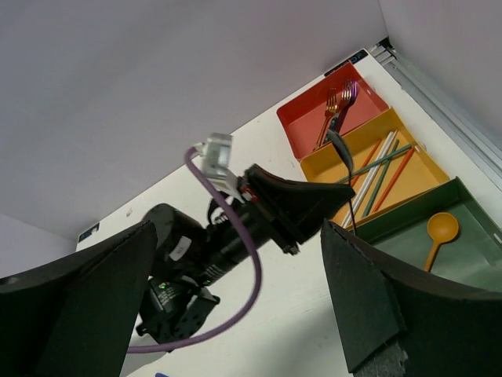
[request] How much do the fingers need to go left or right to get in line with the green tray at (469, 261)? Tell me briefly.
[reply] 314 mm right, more or less.
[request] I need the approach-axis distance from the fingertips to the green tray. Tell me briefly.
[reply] 117 mm more.
